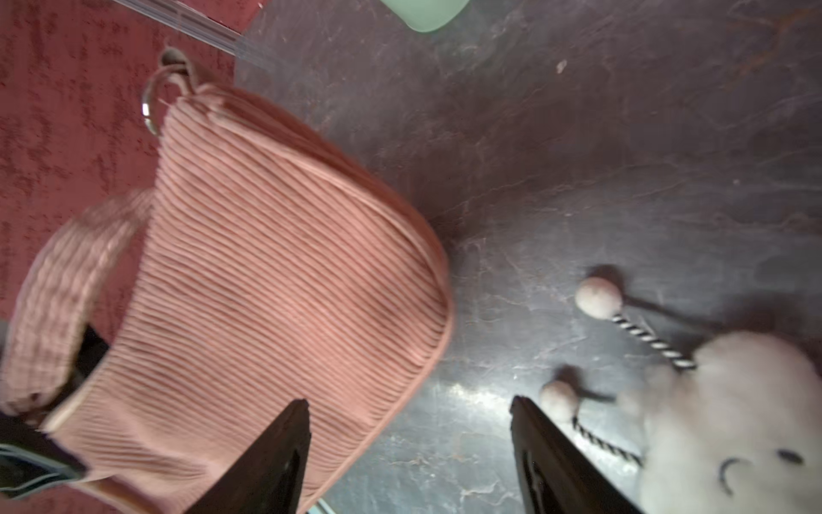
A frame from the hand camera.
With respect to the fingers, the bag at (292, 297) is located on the left.
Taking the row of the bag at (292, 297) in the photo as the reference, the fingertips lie below it.
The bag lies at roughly 5.3 inches from the camera.
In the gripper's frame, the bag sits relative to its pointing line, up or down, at 0.4 inches up.
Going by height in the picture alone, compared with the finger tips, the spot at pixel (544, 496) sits lower.
